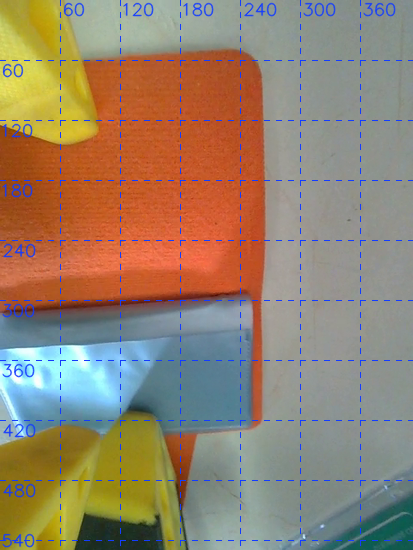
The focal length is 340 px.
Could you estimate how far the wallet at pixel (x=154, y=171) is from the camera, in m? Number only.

0.102

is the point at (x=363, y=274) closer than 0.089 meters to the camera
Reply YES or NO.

NO

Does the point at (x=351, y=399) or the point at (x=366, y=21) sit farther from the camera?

point at (x=351, y=399)

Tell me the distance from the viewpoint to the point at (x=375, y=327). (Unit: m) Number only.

0.136

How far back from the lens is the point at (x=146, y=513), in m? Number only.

0.103

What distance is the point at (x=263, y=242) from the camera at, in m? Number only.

0.115

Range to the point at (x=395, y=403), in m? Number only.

0.157

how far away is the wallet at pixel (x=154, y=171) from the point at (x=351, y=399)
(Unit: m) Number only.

0.131

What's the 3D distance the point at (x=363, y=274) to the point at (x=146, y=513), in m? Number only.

0.108

